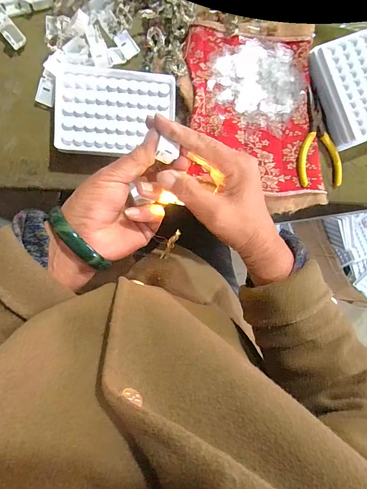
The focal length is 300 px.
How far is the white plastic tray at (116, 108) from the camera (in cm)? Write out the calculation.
Opposite edges: (53, 114), (175, 114)
Physical span across the view: about 14.0 cm
Apparent span = 175 - 53 = 122 px
Depth = focal length * physical span / apparent span = 300 * 14.0 / 122 = 34.4 cm
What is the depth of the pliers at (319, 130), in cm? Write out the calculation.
Opposite edges: (308, 86), (308, 184)
Physical span across the view: about 12.4 cm
Apparent span = 184 - 86 = 98 px
Depth = focal length * physical span / apparent span = 300 * 12.4 / 98 = 38.0 cm
